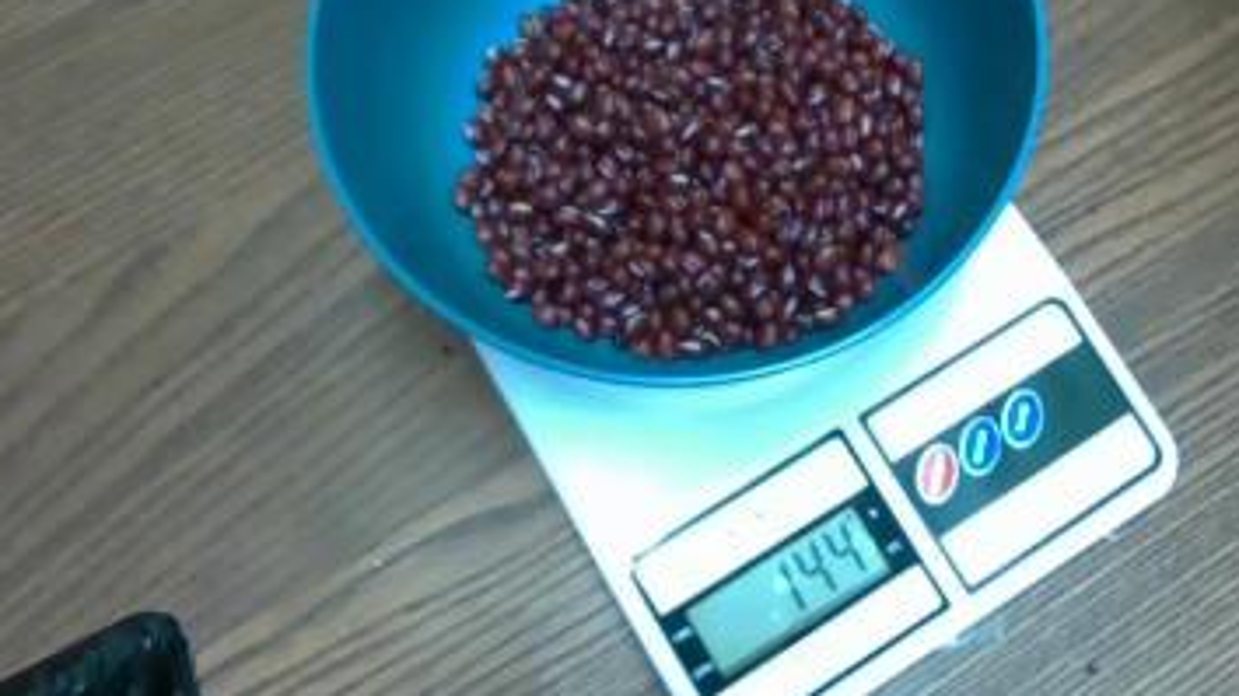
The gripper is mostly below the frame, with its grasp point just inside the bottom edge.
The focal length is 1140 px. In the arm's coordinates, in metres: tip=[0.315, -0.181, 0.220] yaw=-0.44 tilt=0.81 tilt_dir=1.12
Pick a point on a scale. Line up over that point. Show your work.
Scale: at (820, 505)
Going straight down, the gripper lands at: (742, 692)
Gap right in the picture ~ 0.020 m
Gap up in the picture ~ 0.048 m
Picture right, in the arm's axes = (cos(yaw), sin(yaw)) = (cos(-0.44), sin(-0.44)) = (0.905, -0.426)
Picture up, in the arm's axes = (-sin(yaw), cos(yaw)) = (0.426, 0.905)
Move = gap right * picture right + gap up * picture up = 0.020 * (0.905, -0.426) + 0.048 * (0.426, 0.905) = (0.039, 0.035) m
New position = tip + move = (0.315, -0.181) + (0.039, 0.035) = (0.354, -0.146) m
Length of the move = sqrt(0.039**2 + 0.035**2) = 0.052 m
Lined up before moving (within 0.02 m)? 0.052 >= 0.02, so no
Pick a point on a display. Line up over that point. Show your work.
Display: at (782, 592)
Going straight down, the gripper lands at: (742, 692)
Gap right in the picture ~ 0.010 m
Gap up in the picture ~ 0.026 m
Picture right, in the arm's axes = (cos(yaw), sin(yaw)) = (cos(-0.44), sin(-0.44)) = (0.905, -0.426)
Picture up, in the arm's axes = (-sin(yaw), cos(yaw)) = (0.426, 0.905)
Move = gap right * picture right + gap up * picture up = 0.010 * (0.905, -0.426) + 0.026 * (0.426, 0.905) = (0.020, 0.019) m
New position = tip + move = (0.315, -0.181) + (0.020, 0.019) = (0.335, -0.162) m
Length of the move = sqrt(0.020**2 + 0.019**2) = 0.028 m
Lined up before moving (within 0.02 m)? 0.028 >= 0.02, so no
